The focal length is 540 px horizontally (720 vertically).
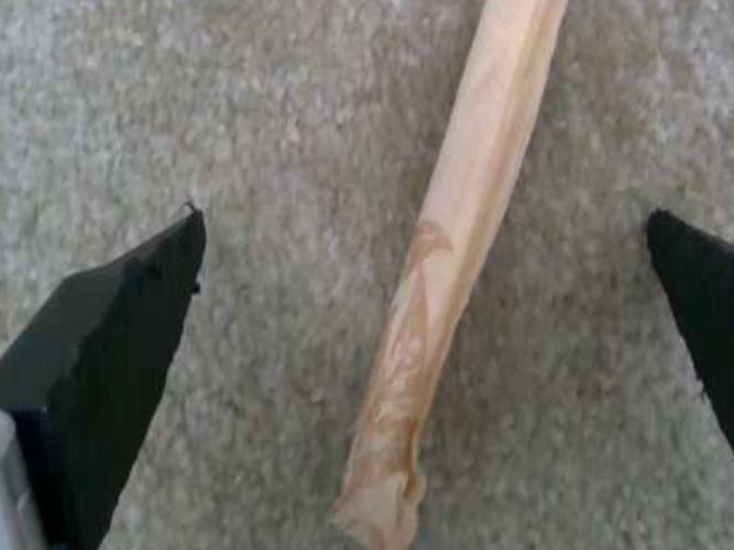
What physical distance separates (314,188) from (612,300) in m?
0.069

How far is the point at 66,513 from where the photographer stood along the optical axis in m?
0.073

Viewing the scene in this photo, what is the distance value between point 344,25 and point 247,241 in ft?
0.151

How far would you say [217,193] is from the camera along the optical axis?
13.0 centimetres

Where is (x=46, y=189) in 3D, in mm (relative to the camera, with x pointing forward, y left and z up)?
(135, 80, 16)

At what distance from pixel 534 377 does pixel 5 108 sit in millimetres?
140

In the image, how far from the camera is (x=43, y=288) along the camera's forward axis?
0.133 meters

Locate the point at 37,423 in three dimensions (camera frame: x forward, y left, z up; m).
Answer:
(0.069, 0.041, -0.014)

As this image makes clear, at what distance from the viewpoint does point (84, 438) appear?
76 millimetres

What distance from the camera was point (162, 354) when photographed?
10.3cm

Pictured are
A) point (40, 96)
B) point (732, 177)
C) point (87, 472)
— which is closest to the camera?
point (87, 472)

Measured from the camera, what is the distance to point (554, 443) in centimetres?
11.5

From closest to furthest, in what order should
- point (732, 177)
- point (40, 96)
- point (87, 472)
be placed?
point (87, 472) → point (732, 177) → point (40, 96)

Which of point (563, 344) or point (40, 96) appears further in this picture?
point (40, 96)

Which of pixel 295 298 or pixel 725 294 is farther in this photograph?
pixel 295 298

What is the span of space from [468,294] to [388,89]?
0.043 meters

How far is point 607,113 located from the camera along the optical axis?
0.394 feet

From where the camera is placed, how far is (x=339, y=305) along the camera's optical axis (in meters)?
0.124

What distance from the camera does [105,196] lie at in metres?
0.133

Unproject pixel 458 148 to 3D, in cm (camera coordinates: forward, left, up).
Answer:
(10.8, -1.8, 1.9)

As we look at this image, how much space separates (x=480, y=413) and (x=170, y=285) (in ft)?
0.220

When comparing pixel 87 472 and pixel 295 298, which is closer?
pixel 87 472
